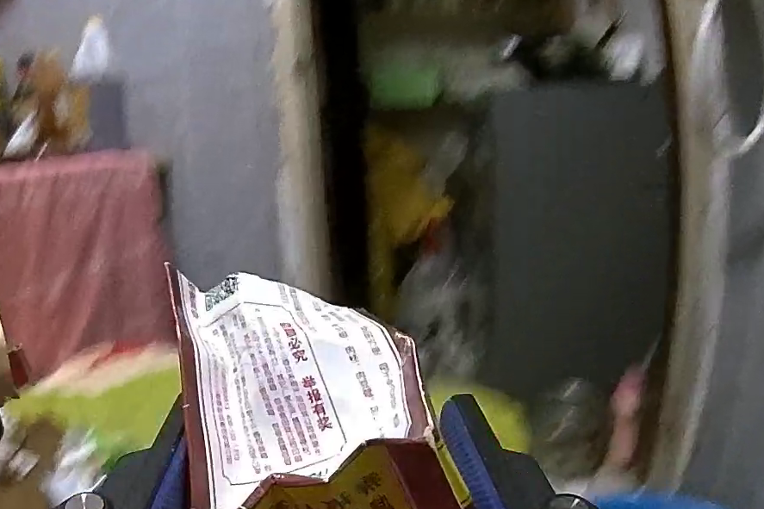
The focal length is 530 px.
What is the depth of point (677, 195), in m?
0.808
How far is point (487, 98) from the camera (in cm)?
113.7
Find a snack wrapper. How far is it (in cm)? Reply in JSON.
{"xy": [313, 445], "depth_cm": 9.1}
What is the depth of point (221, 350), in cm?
10.8
